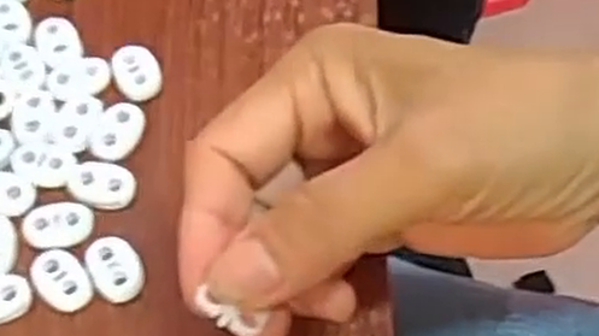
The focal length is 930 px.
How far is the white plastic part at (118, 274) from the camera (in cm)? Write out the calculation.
Opposite edges: (115, 236), (115, 304)
Actual size ~ 2.2 cm
Size in pixels = 304 - 236 = 68 px
Distance = focal length * actual size / size in pixels = 930 * 2.2 / 68 = 30.1 cm
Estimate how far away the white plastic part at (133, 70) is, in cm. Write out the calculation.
Opposite edges: (136, 45), (136, 102)
Actual size ~ 2.0 cm
Size in pixels = 102 - 45 = 57 px
Distance = focal length * actual size / size in pixels = 930 * 2.0 / 57 = 32.6 cm
